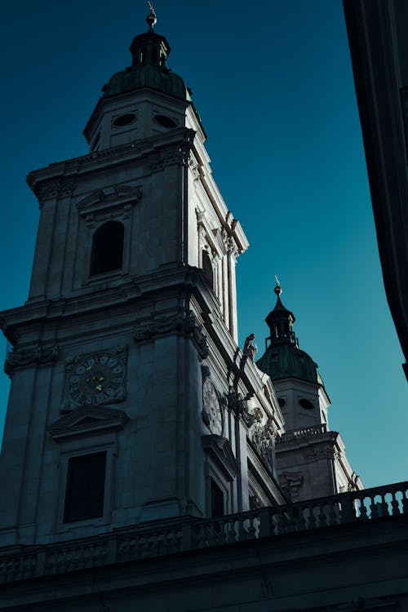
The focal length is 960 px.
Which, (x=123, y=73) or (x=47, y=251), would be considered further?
(x=123, y=73)

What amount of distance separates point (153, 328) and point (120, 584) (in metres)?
9.61

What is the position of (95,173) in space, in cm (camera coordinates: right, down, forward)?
(-410, -503, 3631)

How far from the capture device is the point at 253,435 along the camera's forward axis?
122ft

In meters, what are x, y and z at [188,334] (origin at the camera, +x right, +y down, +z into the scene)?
(-0.49, 0.87, 29.70)

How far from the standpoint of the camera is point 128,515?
2623 centimetres

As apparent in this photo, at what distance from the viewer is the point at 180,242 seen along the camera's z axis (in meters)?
32.5

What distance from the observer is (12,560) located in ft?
82.6

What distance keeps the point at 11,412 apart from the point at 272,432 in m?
14.5

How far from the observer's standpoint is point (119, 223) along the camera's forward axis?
3444 centimetres

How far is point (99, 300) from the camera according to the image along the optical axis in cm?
3164

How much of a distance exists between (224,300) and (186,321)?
7730mm

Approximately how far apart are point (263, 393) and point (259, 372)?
1189mm

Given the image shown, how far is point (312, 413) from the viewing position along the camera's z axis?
54.2m

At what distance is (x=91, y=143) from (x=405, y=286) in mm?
22315

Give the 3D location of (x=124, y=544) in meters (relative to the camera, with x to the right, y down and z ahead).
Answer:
(-1.99, 5.96, 23.91)

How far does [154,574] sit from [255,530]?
254cm

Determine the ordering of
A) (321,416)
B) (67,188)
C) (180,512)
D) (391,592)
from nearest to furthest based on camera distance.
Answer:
(391,592) < (180,512) < (67,188) < (321,416)

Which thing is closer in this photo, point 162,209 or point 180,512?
point 180,512

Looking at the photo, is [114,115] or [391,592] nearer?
[391,592]

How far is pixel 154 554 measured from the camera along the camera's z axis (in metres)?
23.4

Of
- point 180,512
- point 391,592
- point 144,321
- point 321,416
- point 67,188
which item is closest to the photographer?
point 391,592

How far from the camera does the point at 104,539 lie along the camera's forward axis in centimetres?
2456
